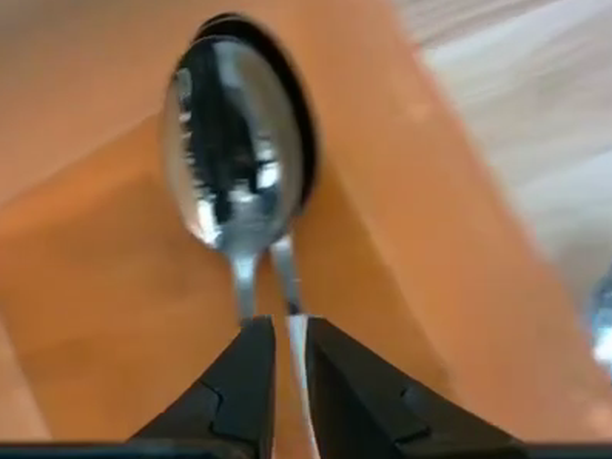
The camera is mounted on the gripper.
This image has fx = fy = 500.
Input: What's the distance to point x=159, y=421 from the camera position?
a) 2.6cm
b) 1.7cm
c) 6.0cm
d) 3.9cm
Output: c
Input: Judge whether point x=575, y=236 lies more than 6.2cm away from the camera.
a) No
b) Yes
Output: b
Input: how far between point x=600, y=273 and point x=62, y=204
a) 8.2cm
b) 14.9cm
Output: b
